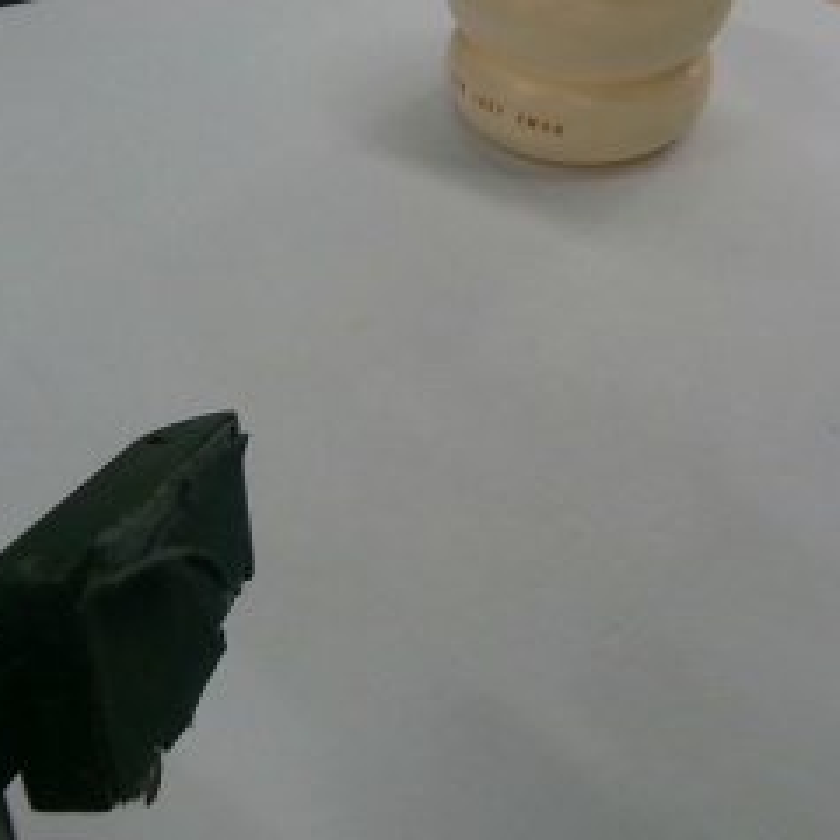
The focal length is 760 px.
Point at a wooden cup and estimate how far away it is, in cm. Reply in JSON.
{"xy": [586, 82], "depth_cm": 25.6}
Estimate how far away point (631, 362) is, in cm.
22.9
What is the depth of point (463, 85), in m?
0.279
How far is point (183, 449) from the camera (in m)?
0.083
